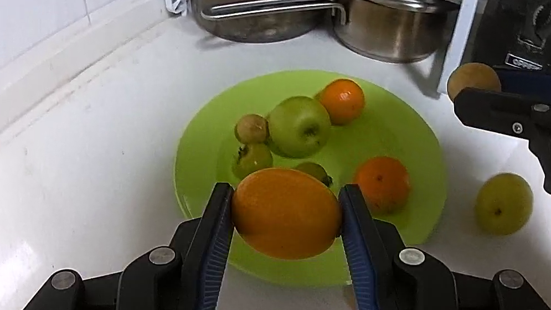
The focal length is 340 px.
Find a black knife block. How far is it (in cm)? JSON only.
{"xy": [545, 6], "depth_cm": 24.2}
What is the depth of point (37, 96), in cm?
33.7
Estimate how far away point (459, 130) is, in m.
0.318
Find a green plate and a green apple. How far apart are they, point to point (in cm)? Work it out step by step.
Green plate: pixel (423, 150), depth ≈ 27.6 cm
Green apple: pixel (299, 127), depth ≈ 26.1 cm
Gap across the image ≈ 11.0 cm
Depth gap = 27.6 − 26.1 = 1.5 cm
Distance = √(gap across the image² + depth gap²) = √(11.0² + 1.5²) = 11.1 cm
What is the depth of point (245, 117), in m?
0.290
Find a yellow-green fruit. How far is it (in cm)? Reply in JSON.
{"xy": [503, 201], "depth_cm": 20.8}
